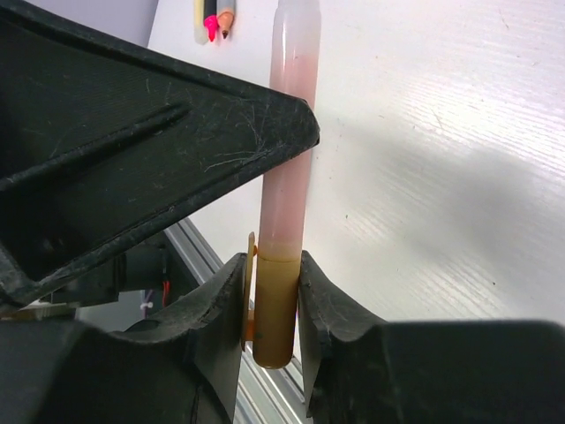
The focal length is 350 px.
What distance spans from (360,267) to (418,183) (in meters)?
0.074

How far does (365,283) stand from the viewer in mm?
255

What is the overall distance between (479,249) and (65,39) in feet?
0.692

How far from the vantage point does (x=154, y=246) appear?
18.55 inches

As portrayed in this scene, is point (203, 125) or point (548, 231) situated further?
point (548, 231)

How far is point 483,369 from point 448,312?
0.202 metres

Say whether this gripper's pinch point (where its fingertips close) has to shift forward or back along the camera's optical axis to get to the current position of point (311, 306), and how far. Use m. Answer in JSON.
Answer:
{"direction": "back", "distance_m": 0.060}

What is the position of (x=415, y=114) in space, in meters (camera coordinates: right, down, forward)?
(0.087, -0.067, 0.232)

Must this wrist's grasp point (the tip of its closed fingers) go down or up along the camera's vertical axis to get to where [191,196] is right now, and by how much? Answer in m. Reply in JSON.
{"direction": "up", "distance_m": 0.024}

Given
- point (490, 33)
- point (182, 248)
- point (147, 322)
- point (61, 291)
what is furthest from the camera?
point (182, 248)

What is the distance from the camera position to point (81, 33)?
78 millimetres

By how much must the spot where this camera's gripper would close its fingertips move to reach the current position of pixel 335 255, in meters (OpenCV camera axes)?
(0.046, 0.013, 0.127)

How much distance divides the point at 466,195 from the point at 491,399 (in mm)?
200

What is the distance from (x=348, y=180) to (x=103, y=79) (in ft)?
0.685

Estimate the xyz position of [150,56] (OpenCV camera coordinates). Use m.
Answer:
(-0.032, -0.038, 0.084)

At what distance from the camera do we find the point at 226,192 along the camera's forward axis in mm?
91

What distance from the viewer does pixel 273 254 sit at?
11.5 centimetres

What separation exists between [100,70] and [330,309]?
0.263 feet

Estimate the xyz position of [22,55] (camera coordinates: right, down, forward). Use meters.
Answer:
(-0.060, -0.036, 0.079)

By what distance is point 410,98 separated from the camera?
23.5 cm

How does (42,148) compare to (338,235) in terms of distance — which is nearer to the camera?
(42,148)

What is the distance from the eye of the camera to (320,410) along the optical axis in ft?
0.239

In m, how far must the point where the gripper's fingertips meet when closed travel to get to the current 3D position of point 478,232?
0.128

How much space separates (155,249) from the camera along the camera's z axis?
46.6cm

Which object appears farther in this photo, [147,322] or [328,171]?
[328,171]

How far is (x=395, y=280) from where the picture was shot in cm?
23.7

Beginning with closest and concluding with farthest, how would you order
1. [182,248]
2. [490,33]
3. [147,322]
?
[147,322] < [490,33] < [182,248]
